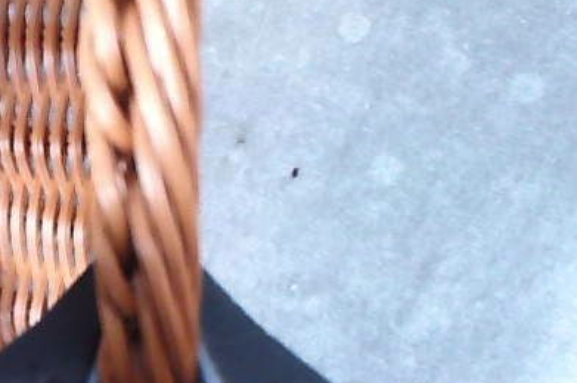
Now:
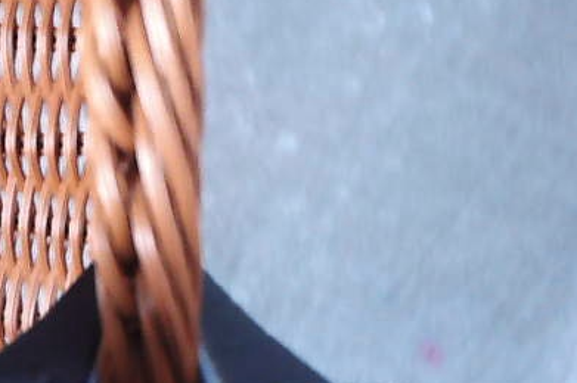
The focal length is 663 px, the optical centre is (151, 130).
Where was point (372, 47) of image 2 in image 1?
out of view
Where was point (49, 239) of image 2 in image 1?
moved
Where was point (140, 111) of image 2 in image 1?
moved
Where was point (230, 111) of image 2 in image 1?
[434, 34]
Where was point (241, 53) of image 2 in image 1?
out of view
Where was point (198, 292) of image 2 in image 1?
on the gripper
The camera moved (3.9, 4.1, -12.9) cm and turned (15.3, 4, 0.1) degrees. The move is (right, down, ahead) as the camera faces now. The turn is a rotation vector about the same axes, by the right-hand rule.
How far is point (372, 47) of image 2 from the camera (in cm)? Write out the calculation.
Match in image 1: out of view, so can't triangulate
Depth by eye ≈ 36.3 cm
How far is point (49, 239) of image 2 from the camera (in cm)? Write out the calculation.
Match in image 1: it moved, so can't triangulate
Depth by eye ≈ 18.2 cm
